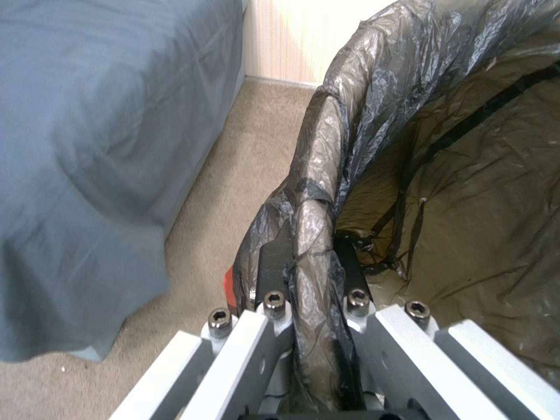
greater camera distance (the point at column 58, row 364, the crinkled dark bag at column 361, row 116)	point at column 58, row 364
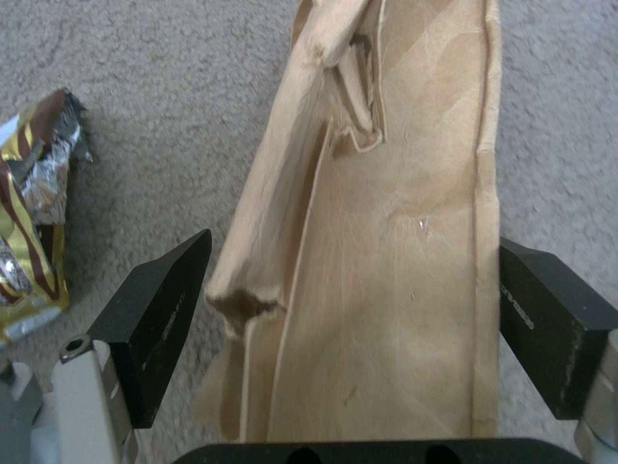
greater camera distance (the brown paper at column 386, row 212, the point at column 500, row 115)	point at column 500, row 115
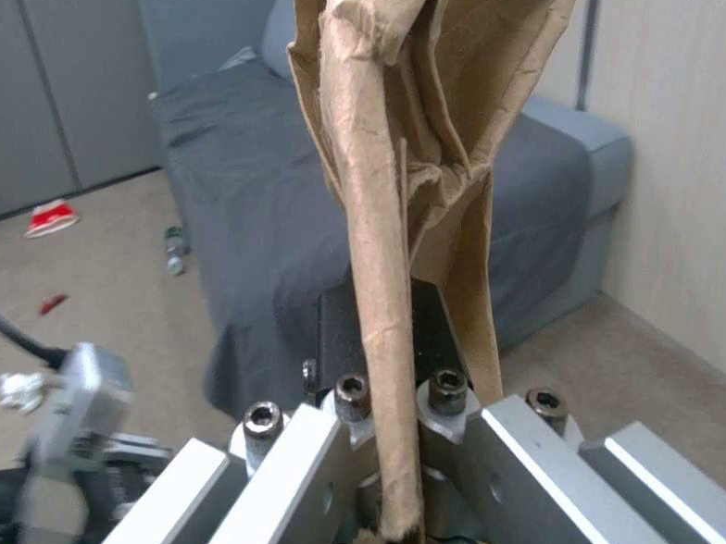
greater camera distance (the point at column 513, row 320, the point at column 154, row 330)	point at column 154, row 330
